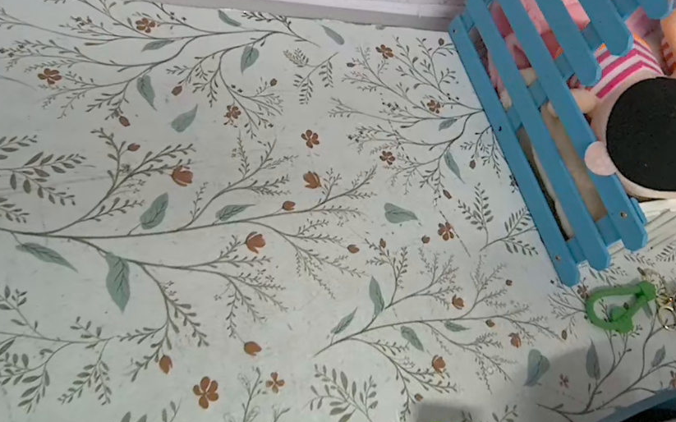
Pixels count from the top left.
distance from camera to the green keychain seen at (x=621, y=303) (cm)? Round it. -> ~53 centimeters
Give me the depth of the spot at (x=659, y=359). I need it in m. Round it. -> ~0.52 meters
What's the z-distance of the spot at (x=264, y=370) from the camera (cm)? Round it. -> ~40 centimeters
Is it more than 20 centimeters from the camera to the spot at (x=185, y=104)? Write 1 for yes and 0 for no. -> 1
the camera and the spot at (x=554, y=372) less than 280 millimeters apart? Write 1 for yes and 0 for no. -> 0
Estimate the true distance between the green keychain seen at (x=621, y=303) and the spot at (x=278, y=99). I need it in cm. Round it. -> ~38 centimeters
